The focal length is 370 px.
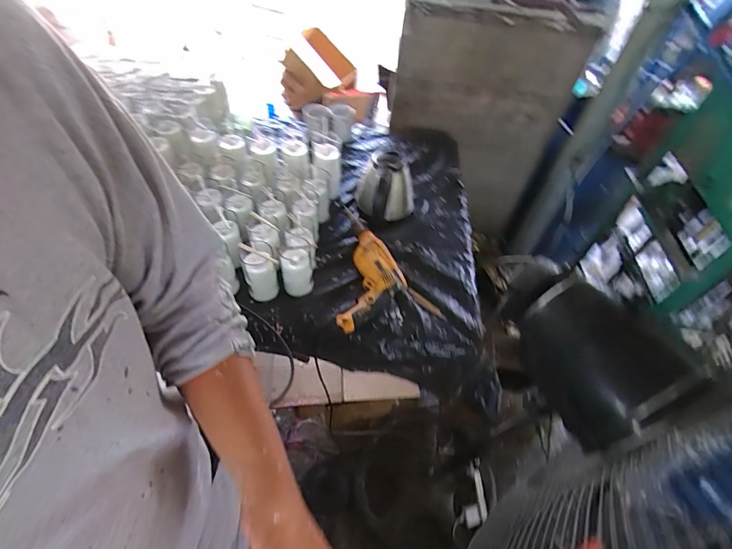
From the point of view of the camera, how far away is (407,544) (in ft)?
3.631

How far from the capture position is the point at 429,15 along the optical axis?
1042 millimetres

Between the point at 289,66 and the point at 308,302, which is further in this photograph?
the point at 289,66

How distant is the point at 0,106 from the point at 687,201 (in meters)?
1.291

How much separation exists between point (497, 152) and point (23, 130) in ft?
4.664

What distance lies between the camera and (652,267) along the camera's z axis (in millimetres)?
1166

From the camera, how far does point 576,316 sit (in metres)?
0.410

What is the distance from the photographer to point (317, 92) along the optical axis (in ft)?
6.074

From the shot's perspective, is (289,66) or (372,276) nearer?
(372,276)

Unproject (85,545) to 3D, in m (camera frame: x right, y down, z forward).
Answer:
(-0.190, 0.183, 0.253)

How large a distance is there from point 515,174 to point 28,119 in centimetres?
148.6

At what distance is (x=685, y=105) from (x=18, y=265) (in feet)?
5.258

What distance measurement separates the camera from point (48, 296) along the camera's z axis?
0.187 m

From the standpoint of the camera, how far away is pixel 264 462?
1.065 feet

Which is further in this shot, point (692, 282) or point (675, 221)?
point (675, 221)

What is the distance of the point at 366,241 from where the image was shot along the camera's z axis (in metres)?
0.886

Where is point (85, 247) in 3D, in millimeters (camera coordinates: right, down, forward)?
(-154, -15, 205)

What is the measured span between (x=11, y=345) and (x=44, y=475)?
87 mm

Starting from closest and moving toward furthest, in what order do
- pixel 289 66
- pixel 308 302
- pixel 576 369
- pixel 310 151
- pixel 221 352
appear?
1. pixel 221 352
2. pixel 576 369
3. pixel 308 302
4. pixel 310 151
5. pixel 289 66

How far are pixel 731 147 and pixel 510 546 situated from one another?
1147 millimetres

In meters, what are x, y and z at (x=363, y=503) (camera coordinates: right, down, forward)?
(-0.009, 0.722, 1.179)

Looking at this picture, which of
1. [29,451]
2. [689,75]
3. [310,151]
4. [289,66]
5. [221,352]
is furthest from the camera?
[289,66]

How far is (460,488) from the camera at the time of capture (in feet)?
3.841
